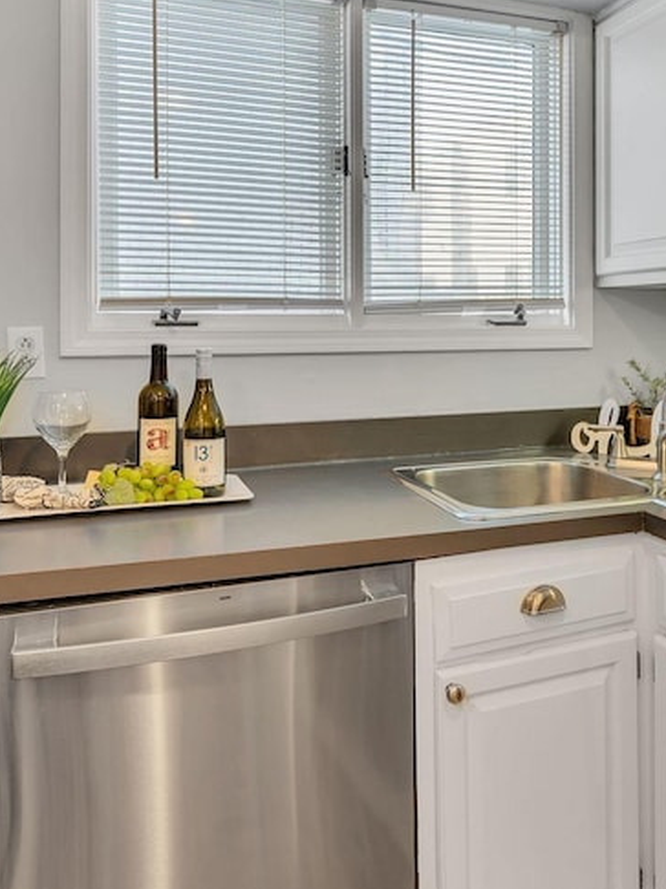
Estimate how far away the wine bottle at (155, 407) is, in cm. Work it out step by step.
Edges: (157, 343), (157, 469)
True span ≈ 26.6 cm
Span in pixels = 469 - 343 = 126 px
Focal length ≈ 820 px
Depth = focal length * true span / span in pixels = 820 * 26.6 / 126 = 173.1 cm
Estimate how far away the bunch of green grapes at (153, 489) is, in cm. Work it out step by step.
Edges: (92, 488), (199, 488)
True span ≈ 20.6 cm
Span in pixels = 199 - 92 = 107 px
Depth = focal length * true span / span in pixels = 820 * 20.6 / 107 = 157.9 cm
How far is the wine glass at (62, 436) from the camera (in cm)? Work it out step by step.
Edges: (62, 392), (62, 491)
True span ≈ 20.0 cm
Span in pixels = 491 - 392 = 99 px
Depth = focal length * true span / span in pixels = 820 * 20.0 / 99 = 165.7 cm
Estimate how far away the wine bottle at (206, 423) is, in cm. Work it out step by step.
Edges: (204, 351), (204, 495)
True span ≈ 29.8 cm
Span in pixels = 495 - 351 = 144 px
Depth = focal length * true span / span in pixels = 820 * 29.8 / 144 = 169.7 cm
